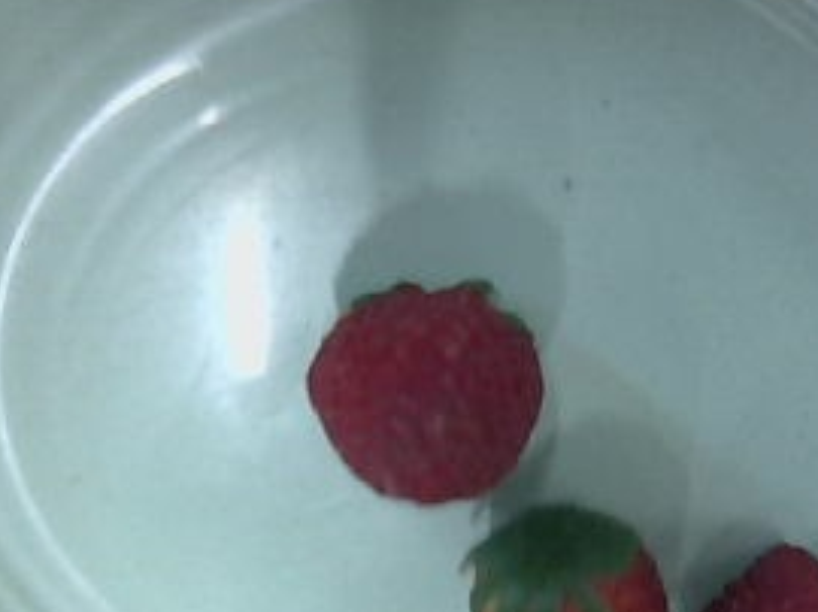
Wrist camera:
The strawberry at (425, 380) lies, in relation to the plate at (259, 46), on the right side of it in the image.
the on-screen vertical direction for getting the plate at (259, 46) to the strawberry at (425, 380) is down
